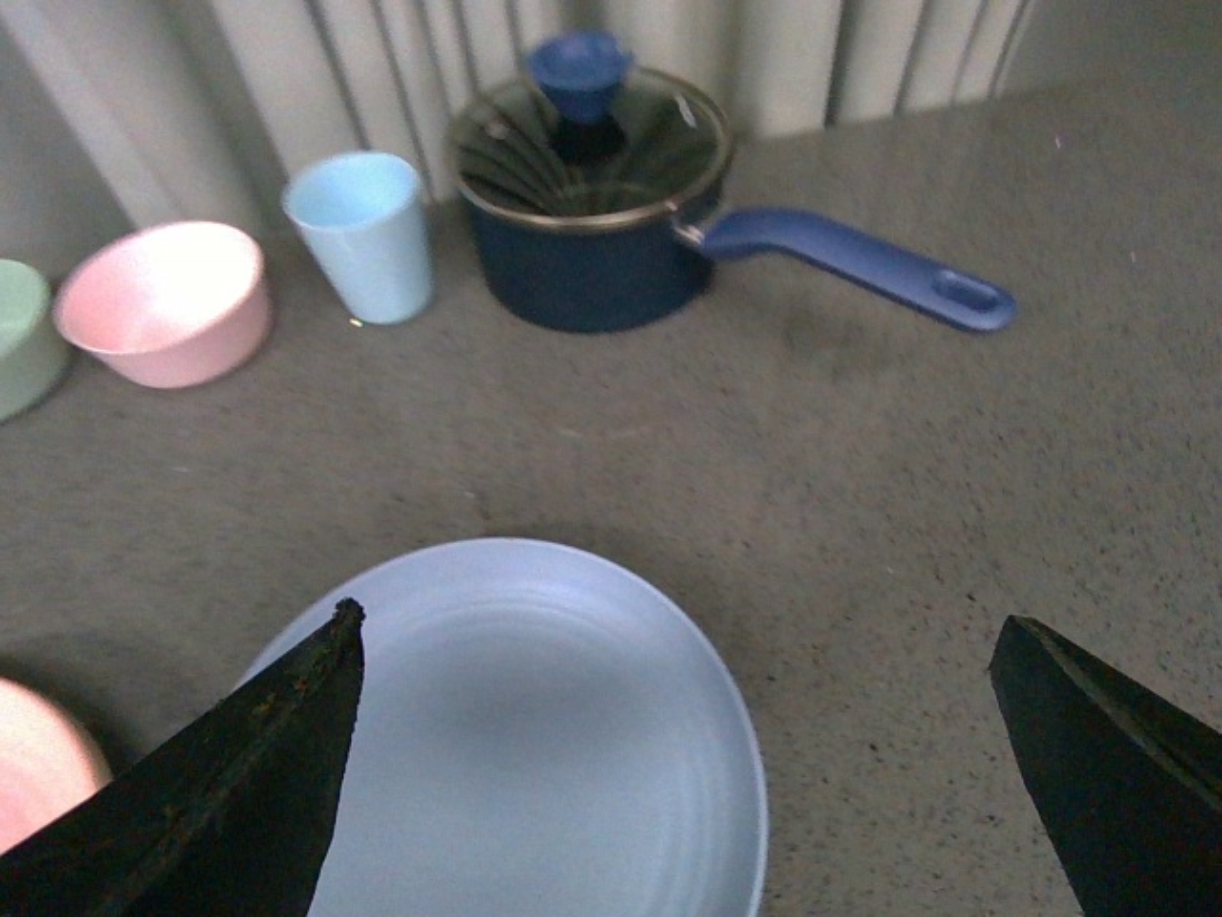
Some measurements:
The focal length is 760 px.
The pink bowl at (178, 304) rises 4.5 centimetres from the table.
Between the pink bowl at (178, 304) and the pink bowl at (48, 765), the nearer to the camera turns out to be the pink bowl at (48, 765).
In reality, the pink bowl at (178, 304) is 11.7 centimetres wide.
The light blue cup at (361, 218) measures 7.2 centimetres across.
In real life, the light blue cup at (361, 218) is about 10.4 centimetres long.
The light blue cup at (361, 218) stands 8.2 centimetres high.
